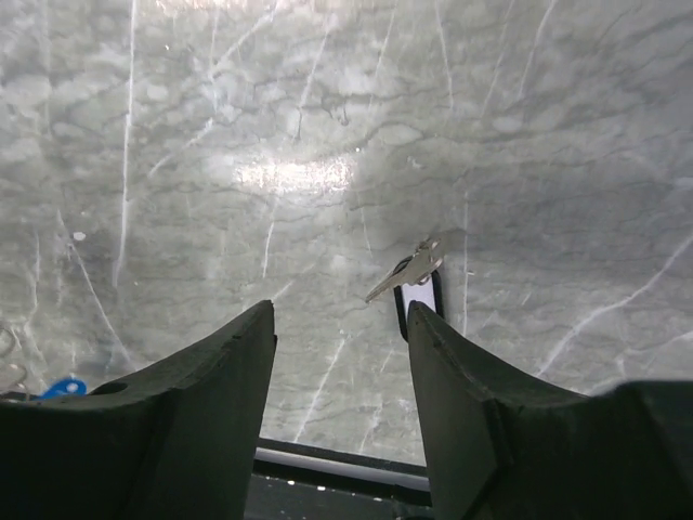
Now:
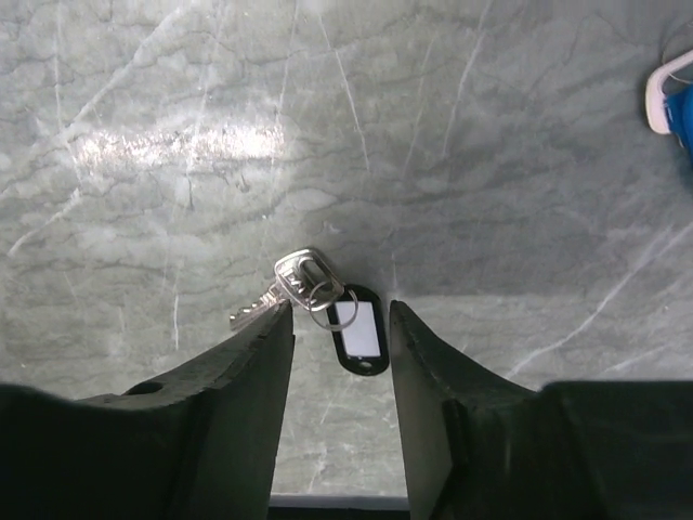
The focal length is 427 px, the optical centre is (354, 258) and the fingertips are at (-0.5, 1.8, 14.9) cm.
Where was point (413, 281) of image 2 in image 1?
[482, 221]
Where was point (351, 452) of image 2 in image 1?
[405, 409]
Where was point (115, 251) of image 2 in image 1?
[230, 177]
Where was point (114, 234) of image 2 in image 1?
[232, 160]
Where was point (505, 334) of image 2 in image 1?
[567, 286]
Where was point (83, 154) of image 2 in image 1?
[222, 87]
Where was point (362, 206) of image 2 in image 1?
[443, 143]
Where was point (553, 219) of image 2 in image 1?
[621, 164]
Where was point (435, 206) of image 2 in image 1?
[508, 146]
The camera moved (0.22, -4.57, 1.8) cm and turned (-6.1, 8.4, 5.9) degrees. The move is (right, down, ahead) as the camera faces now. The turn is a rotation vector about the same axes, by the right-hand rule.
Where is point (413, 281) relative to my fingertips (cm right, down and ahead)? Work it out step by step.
In image 1: (482, 221)
Lens distortion: small
With the camera's turn undone = (482, 221) rotated by (6.1, -8.4, -5.9) degrees = (411, 167)
Shift in y = 167 - 281 = -114 px
Pixels from centre = 167 - 258 = -91 px
Depth = (focal length * move down - pixels from centre * move ahead) / shift = (427 * (-4.57) - (-91) * 1.8) / (-114) = (-1951.39 - (-163.8)) / (-114) = -1787.59 / (-114) = 15.7 cm
Right of the camera = (x - centre x) * depth / focal length = (413 - 354) * 15.7 / 427 = 2.2 cm
Down from the camera = (y - centre y) * depth / focal length = (281 - 258) * 15.7 / 427 = 0.8 cm
Offset = (right, down, depth) - fingertips = (2.2, 0.8, 15.7) - (-0.5, 1.8, 14.9) = (2.7, -1.0, 0.8) cm
If I closed now, would that point be between the fingertips? maybe
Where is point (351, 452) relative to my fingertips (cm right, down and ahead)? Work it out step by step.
In image 1: (405, 409)
Lens distortion: small
With the camera's turn undone = (405, 409) rotated by (6.1, -8.4, -5.9) degrees = (354, 356)
Shift in y = 356 - 452 = -96 px
Pixels from centre = 356 - 258 = 98 px
Depth = (focal length * move down - pixels from centre * move ahead) / shift = (427 * (-4.57) - 98 * 1.8) / (-96) = (-1951.39 - 176.4) / (-96) = -2127.79 / (-96) = 22.2 cm
Right of the camera = (x - centre x) * depth / focal length = (351 - 354) * 22.2 / 427 = -0.2 cm
Down from the camera = (y - centre y) * depth / focal length = (452 - 258) * 22.2 / 427 = 10.1 cm
Offset = (right, down, depth) - fingertips = (-0.2, 10.1, 22.2) - (-0.5, 1.8, 14.9) = (0.3, 8.3, 7.3) cm
If I closed now, would that point be between the fingertips? no
